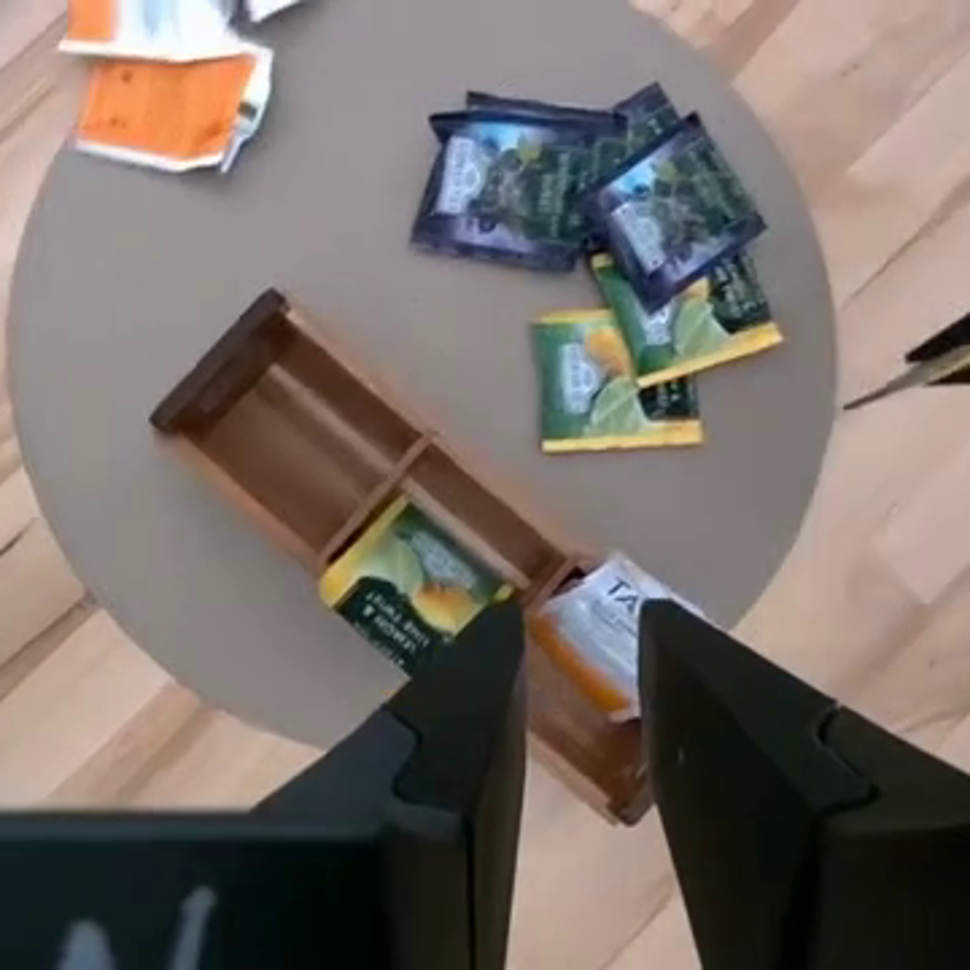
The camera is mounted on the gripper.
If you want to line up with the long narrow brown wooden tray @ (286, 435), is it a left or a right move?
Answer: left
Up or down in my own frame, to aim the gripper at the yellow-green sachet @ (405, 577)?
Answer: down
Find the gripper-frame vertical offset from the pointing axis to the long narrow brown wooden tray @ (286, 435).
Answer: down by 5.1 centimeters
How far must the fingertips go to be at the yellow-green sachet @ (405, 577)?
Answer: 24.0 centimeters
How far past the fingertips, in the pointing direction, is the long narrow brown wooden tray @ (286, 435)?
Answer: 27.1 centimeters
